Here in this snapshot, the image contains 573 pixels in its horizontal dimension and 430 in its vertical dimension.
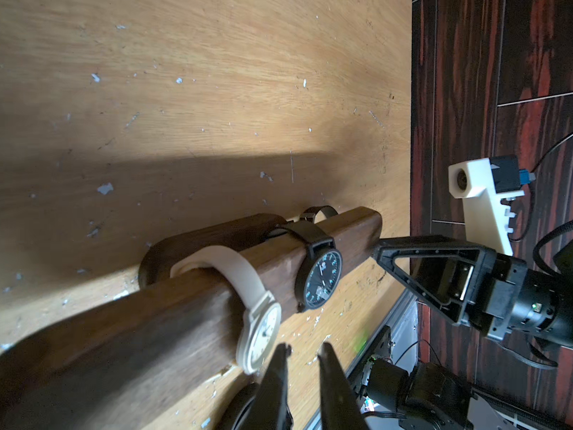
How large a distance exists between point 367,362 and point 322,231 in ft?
1.196

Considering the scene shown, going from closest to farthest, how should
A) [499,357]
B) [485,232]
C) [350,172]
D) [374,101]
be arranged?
[485,232], [350,172], [374,101], [499,357]

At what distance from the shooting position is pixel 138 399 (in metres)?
0.086

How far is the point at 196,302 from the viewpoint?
0.323 feet

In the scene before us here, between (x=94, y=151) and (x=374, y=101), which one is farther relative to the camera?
(x=374, y=101)

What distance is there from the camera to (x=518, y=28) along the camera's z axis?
1.327ft

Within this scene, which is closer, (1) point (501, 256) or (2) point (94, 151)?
(2) point (94, 151)

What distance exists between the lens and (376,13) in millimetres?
366

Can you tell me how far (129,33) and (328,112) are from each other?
0.210 metres

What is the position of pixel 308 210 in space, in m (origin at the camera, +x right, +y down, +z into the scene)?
(0.027, -0.005, 0.278)

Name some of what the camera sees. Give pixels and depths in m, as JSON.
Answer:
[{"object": "cream watch", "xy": [259, 334], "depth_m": 0.117}, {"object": "black-dial watch", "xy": [319, 280], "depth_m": 0.149}]

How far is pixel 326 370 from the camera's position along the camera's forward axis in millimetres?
75

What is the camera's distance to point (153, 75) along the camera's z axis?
0.161 meters

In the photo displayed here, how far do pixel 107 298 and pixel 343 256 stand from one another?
6.20 inches

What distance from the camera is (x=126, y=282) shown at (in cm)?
15.9

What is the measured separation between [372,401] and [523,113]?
549mm

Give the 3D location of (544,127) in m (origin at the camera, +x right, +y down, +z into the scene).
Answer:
(0.462, -0.148, 0.407)

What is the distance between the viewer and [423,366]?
37.3 centimetres
